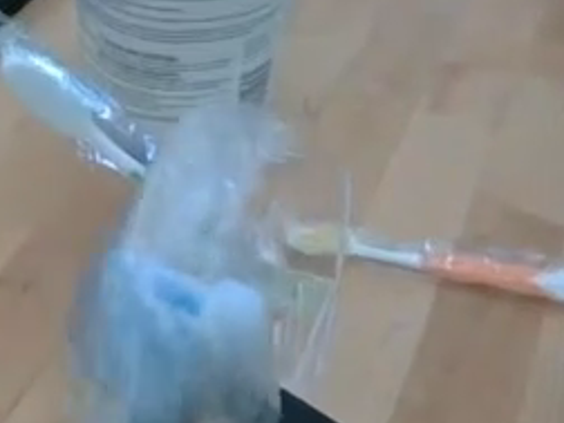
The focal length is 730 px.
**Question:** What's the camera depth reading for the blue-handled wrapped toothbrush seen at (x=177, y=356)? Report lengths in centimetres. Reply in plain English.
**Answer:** About 8.4cm.

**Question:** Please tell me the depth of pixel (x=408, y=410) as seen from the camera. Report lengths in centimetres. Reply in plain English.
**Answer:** Roughly 31.3cm from the viewpoint.

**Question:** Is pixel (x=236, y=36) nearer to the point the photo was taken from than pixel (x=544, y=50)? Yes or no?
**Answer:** yes

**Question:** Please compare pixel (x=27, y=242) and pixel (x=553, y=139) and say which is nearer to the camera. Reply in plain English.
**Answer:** Pixel (x=27, y=242) is closer.

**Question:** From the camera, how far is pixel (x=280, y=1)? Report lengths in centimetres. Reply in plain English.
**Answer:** Around 34.5cm.

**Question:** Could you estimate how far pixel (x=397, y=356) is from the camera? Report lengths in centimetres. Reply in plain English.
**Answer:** It's roughly 33.0cm from the lens.

